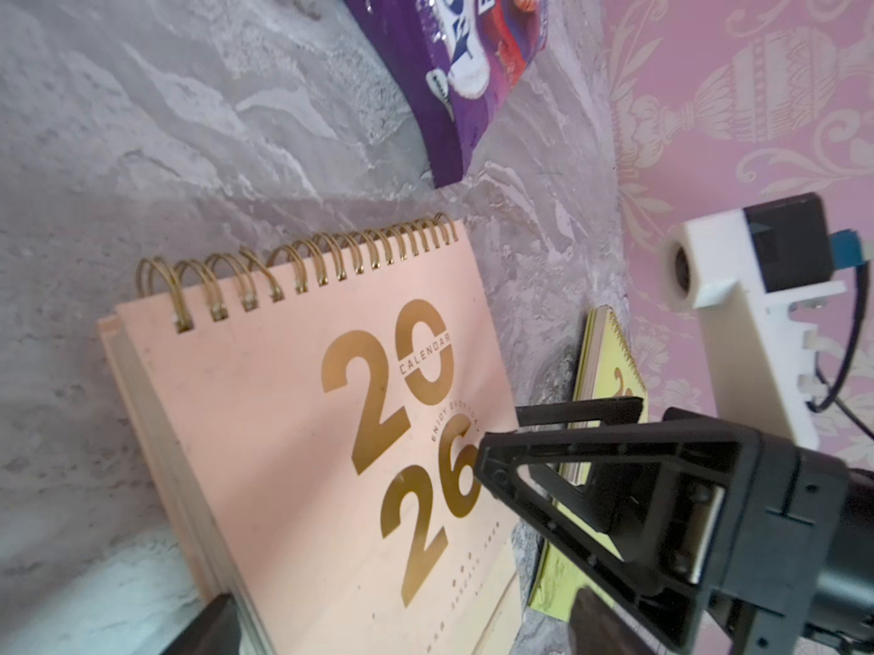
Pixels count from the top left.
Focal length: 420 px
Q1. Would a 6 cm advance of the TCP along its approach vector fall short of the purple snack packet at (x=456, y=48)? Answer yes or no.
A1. yes

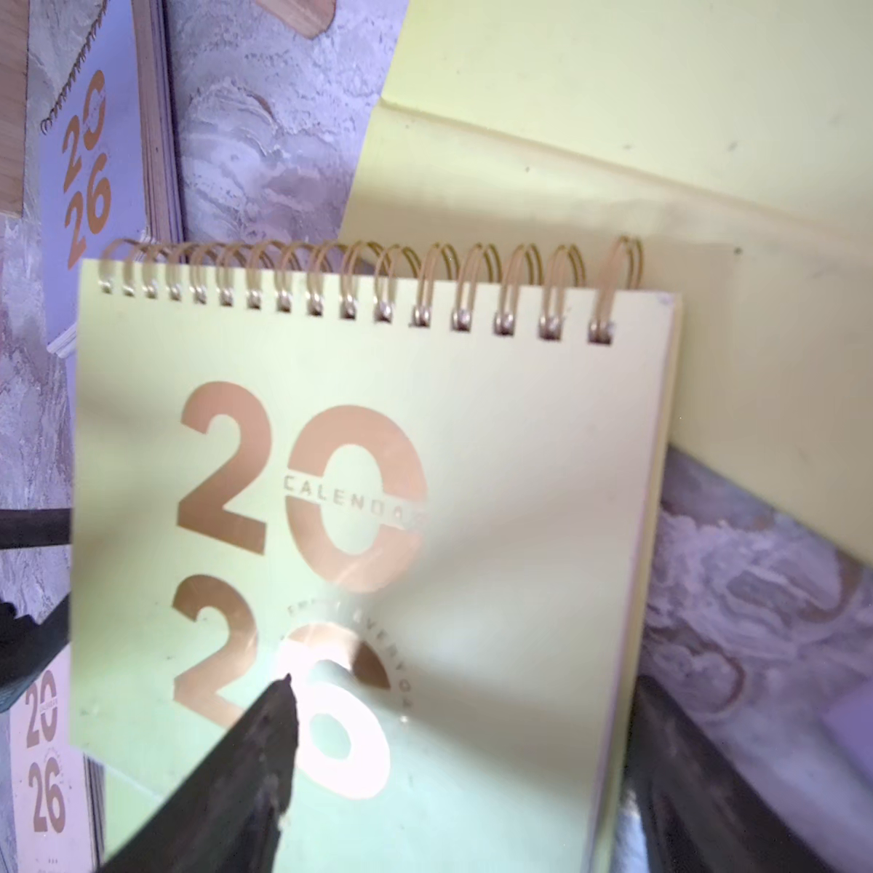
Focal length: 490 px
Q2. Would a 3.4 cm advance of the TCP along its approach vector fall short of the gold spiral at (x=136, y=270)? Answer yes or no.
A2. yes

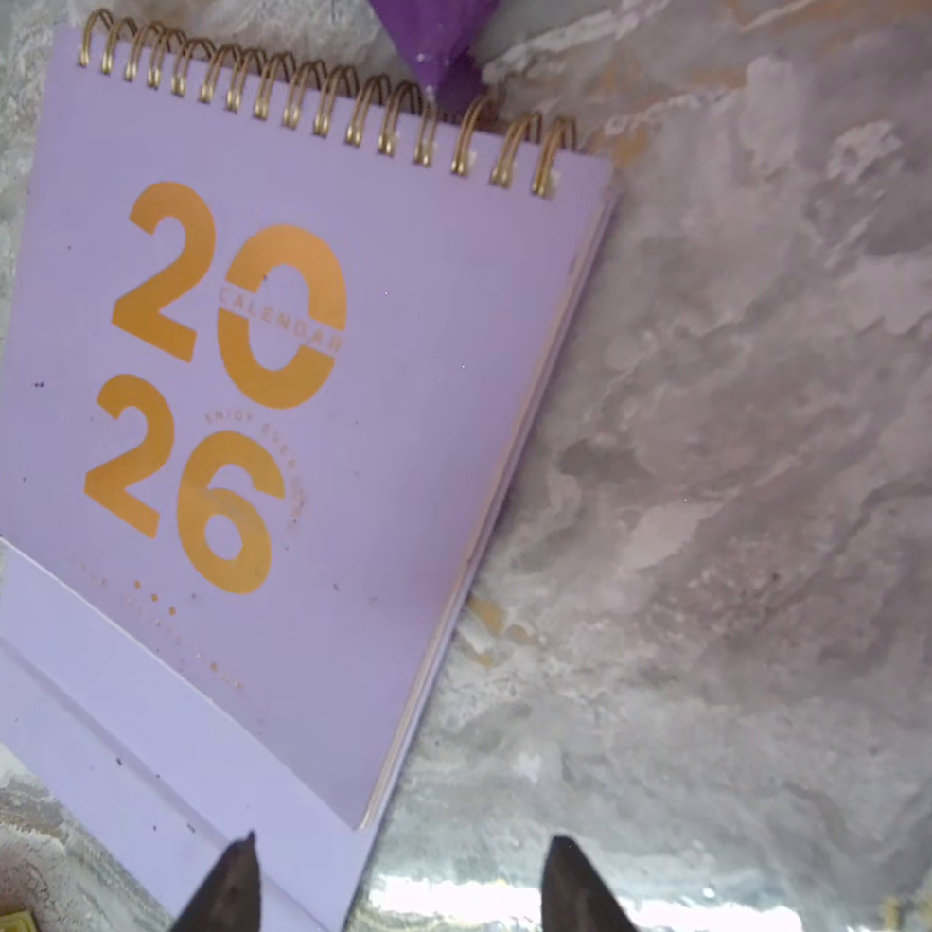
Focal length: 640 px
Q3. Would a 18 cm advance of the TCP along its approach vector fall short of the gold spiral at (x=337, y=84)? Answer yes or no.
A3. no

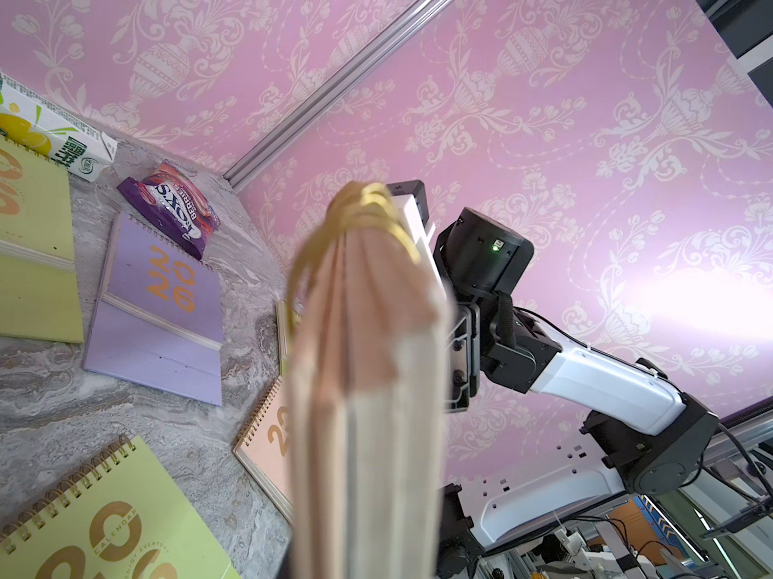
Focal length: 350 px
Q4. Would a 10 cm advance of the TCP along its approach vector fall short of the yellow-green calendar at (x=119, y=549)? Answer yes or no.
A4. no

